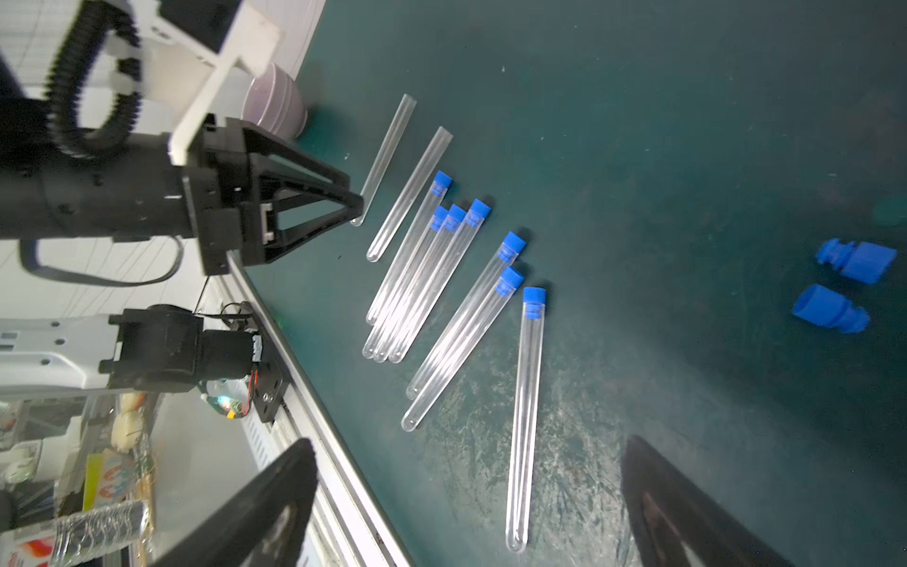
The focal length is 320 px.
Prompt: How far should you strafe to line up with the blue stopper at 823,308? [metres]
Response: 0.160 metres to the right.

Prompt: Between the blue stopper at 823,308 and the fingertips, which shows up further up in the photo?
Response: The blue stopper at 823,308.

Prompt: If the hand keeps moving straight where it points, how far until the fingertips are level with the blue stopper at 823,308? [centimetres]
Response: 6.0 centimetres.

